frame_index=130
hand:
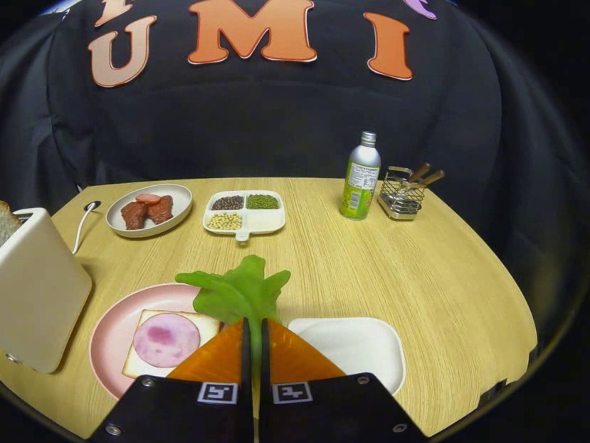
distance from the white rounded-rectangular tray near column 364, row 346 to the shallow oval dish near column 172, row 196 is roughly 53.7 cm
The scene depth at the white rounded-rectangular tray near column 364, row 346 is 23.4 cm.
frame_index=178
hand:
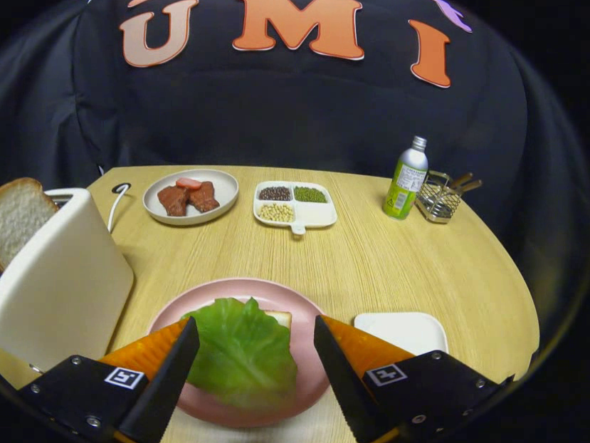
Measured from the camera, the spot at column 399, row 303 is 29.8 cm away.
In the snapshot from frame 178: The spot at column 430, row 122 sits 61.5 cm from the camera.
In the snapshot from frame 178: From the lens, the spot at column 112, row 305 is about 19.1 cm away.
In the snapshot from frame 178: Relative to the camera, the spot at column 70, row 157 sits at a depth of 53.8 cm.
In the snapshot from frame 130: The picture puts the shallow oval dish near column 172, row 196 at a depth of 51.6 cm.
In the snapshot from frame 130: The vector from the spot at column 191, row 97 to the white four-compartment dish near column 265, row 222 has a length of 52.3 cm.
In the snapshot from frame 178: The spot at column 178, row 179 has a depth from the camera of 46.1 cm.
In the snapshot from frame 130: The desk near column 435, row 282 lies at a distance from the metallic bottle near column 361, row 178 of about 26.2 cm.
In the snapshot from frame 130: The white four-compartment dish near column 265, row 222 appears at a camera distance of 44.6 cm.
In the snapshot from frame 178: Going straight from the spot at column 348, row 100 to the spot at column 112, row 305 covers 76.1 cm.
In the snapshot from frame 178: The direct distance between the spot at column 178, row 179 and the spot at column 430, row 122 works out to 78.5 cm.
